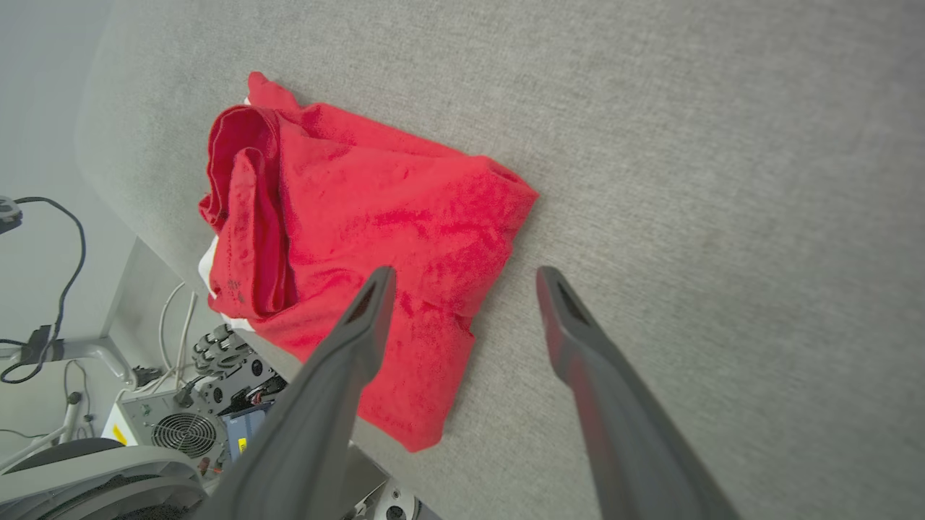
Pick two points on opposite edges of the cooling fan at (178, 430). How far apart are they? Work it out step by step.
True span ≈ 12.2 cm
Edges: (158, 423), (215, 443)
Span in pixels = sqrt((215 - 158)^2 + (443 - 423)^2) = 60 px
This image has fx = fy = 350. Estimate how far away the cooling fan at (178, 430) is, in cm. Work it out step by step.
Depth = focal length * true span / span in pixels = 350 * 12.2 / 60 = 71.2 cm
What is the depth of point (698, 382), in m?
0.141
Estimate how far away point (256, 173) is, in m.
0.191
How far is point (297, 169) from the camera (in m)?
0.191
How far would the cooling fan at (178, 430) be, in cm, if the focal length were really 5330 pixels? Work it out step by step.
Depth = focal length * true span / span in pixels = 5330 * 12.2 / 60 = 1083.8 cm
